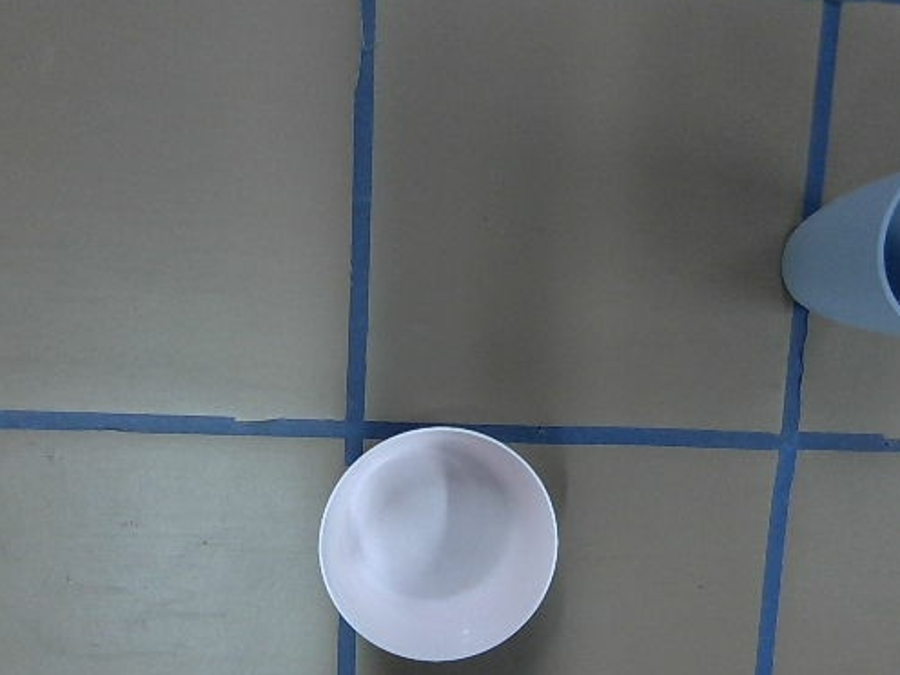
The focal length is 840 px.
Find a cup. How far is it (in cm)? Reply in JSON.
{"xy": [857, 273], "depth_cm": 37.1}
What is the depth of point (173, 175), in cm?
43.2
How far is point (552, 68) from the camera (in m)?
0.435
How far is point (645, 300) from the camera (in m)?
0.454
